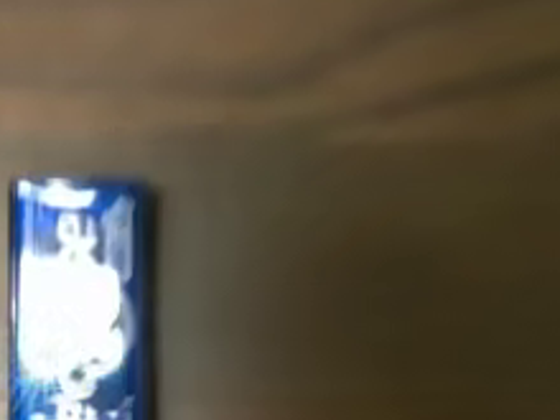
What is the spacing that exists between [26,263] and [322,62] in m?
0.106

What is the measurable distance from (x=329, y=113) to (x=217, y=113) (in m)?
0.033

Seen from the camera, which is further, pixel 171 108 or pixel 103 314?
pixel 171 108

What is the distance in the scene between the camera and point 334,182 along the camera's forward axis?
257mm

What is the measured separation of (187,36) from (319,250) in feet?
0.247

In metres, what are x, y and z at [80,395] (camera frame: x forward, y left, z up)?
(0.219, 0.053, -0.050)

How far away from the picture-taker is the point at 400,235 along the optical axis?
25.7 cm

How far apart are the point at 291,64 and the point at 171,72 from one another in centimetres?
3.5

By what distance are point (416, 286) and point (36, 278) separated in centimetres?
10.9

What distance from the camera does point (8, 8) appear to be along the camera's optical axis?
0.829 feet

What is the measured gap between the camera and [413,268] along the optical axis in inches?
10.07

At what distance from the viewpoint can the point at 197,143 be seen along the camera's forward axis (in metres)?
0.253

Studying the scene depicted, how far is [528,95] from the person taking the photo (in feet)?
0.871

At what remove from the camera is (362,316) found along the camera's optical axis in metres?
0.252

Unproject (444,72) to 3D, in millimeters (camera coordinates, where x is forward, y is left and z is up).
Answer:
(264, -45, 39)

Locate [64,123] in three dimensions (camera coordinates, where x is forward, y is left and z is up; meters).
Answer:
(0.250, 0.065, 0.027)

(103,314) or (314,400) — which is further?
(314,400)

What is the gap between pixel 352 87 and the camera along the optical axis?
260mm

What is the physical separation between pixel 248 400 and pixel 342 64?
4.04 inches

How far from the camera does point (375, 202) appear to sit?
0.257m
